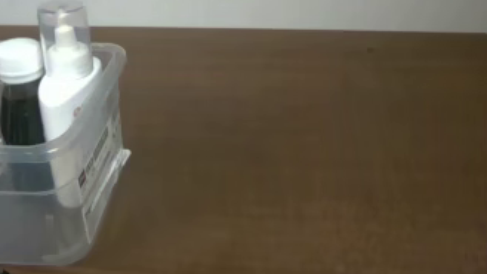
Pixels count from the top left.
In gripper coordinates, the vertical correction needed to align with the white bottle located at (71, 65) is 5.0 centimeters down.
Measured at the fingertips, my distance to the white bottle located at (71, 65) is 24.5 centimeters.
